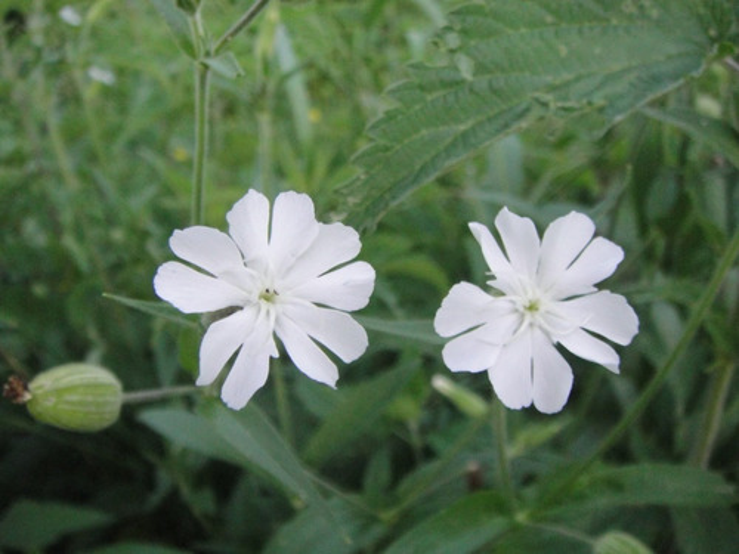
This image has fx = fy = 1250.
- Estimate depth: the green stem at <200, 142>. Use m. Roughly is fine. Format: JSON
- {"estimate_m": 0.18}
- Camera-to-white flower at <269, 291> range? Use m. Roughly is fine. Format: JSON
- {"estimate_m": 0.17}
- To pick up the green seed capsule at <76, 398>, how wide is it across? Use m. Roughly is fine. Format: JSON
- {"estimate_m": 0.01}
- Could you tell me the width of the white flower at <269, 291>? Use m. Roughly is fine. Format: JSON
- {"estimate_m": 0.03}
